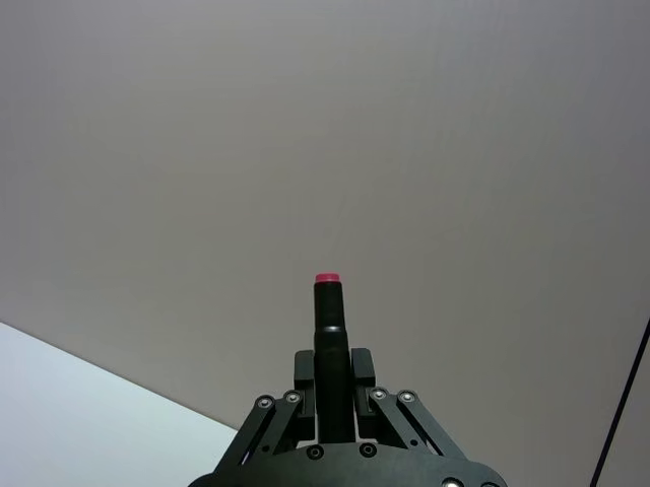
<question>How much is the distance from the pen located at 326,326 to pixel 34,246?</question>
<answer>53.4 centimeters</answer>
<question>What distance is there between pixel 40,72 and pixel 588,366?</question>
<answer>66.3 centimeters</answer>
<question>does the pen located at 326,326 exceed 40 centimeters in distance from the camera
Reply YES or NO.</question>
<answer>NO</answer>
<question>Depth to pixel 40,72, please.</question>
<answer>48.1 centimeters</answer>
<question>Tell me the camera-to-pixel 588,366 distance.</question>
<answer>33.2 centimeters</answer>
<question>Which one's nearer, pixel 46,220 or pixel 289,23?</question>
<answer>Pixel 289,23</answer>
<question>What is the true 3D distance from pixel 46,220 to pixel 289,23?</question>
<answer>39.6 centimeters</answer>
